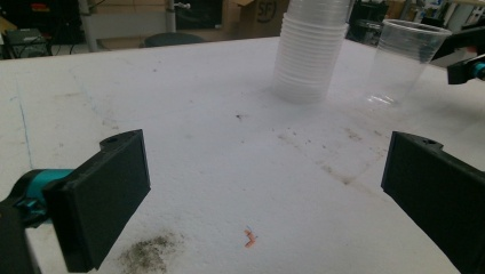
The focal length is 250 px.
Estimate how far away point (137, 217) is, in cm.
14.6
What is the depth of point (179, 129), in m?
0.226
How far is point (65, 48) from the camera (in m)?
1.638
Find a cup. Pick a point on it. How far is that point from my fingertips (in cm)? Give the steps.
Where the fingertips would meet: pixel (263, 153), depth: about 11.4 cm
Cup: pixel (411, 40), depth: about 27.5 cm
Forward = object depth - fingertip depth = 27.5 - 11.4 = 16.1 cm
Right of the fingertips: about 17.9 cm
Down from the fingertips: about -11.6 cm
Distance = sqrt(forward^2 + right^2 + down^2) = sqrt(16.1^2 + 17.9^2 + (-11.6)^2) = 26.7 cm
